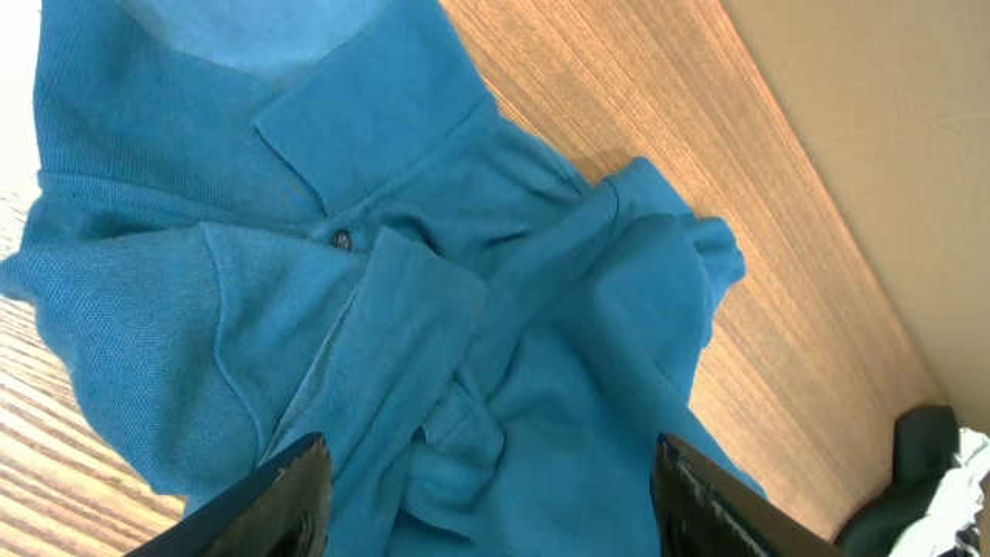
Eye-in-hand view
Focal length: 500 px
Question: What's the left-right separation from the fingertips to the shirt seen at (385, 265)? Answer in inches. No need to be exact. Number only. Count right as positive.
Answer: -2

Question: Looking down the gripper's axis, how far ahead of the tips is the shirt seen at (385, 265)? Answer in inches. No need to be exact. Number only.
Answer: 6

